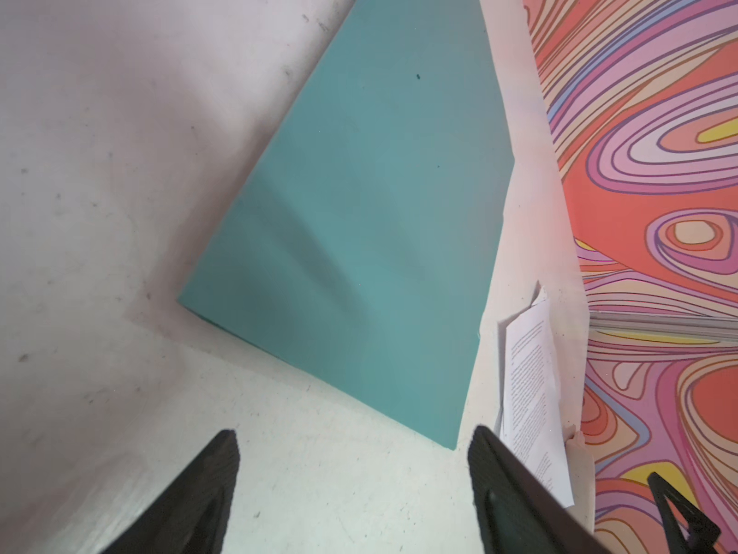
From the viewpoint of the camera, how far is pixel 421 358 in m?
0.219

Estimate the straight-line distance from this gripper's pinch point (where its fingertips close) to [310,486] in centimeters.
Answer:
7.3

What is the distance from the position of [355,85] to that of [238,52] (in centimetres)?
6.4

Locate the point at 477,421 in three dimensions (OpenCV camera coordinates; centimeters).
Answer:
(9.8, 12.3, 29.3)

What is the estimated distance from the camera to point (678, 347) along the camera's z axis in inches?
29.89

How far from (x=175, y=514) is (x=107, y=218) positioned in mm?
79

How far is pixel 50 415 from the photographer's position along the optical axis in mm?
80

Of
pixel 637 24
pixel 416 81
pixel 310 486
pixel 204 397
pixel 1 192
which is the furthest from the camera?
pixel 637 24

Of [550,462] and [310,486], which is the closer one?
[310,486]

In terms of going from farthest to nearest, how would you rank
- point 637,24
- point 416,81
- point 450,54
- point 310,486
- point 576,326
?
point 576,326 > point 637,24 > point 450,54 > point 416,81 > point 310,486

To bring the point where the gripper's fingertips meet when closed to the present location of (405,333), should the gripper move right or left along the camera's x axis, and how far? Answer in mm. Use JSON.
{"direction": "right", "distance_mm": 30}

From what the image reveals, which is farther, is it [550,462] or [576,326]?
[576,326]

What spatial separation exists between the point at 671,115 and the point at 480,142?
1.360ft

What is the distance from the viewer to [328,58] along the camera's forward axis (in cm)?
14.9

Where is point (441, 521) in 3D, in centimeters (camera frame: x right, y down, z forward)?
(5.4, 17.4, 24.2)

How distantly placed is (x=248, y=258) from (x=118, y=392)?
0.191 feet

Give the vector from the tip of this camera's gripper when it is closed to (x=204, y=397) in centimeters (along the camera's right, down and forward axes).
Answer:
(-5.3, -0.8, 1.6)

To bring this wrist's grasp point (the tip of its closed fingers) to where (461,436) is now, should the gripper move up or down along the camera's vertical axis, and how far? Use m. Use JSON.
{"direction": "down", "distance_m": 0.076}

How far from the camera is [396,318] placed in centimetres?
19.7

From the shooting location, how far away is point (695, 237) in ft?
2.042

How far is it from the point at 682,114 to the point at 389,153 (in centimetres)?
56.7

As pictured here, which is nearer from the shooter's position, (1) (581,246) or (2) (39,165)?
(2) (39,165)

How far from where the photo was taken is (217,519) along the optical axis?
8.1 centimetres

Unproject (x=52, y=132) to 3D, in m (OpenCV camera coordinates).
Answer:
(-0.088, -0.038, 0.079)

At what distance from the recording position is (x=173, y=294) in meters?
0.103

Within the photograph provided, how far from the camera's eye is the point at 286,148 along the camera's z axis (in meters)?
0.132
